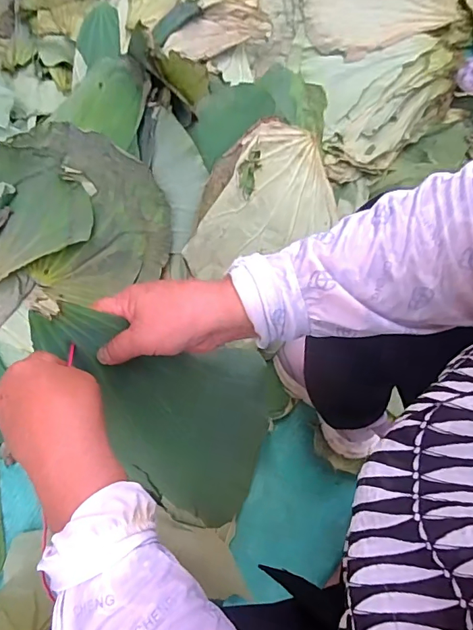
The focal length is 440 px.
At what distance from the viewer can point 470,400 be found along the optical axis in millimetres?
192

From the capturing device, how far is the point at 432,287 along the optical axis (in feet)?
1.076

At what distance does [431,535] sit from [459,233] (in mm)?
208

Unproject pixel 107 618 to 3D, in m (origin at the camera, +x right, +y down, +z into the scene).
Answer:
(-0.061, 0.143, 0.178)

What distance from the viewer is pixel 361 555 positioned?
0.635 ft

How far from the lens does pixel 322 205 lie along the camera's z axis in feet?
2.773

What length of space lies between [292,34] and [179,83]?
0.561m

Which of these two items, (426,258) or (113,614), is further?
(426,258)

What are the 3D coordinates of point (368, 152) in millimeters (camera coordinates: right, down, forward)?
(244, -291, 999)

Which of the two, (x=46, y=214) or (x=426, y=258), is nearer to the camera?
(x=426, y=258)

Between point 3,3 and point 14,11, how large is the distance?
2.8 cm

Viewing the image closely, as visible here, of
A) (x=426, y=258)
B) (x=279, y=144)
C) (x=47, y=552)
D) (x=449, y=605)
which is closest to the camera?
(x=449, y=605)

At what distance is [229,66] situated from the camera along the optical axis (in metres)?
1.073

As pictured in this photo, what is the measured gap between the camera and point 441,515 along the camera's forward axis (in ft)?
0.574

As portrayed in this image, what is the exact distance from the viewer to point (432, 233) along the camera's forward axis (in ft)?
1.063

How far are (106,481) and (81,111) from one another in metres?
0.700

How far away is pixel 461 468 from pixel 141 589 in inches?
6.19

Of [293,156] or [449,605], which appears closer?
[449,605]

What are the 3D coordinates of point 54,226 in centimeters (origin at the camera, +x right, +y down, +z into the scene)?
(-29.1, -13.0, 72.0)

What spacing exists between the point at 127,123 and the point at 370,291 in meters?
0.555

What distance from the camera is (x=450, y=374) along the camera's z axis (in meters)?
0.255

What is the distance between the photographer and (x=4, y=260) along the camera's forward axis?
2.405 feet

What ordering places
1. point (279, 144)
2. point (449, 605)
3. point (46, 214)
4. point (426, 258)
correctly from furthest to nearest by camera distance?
point (279, 144)
point (46, 214)
point (426, 258)
point (449, 605)
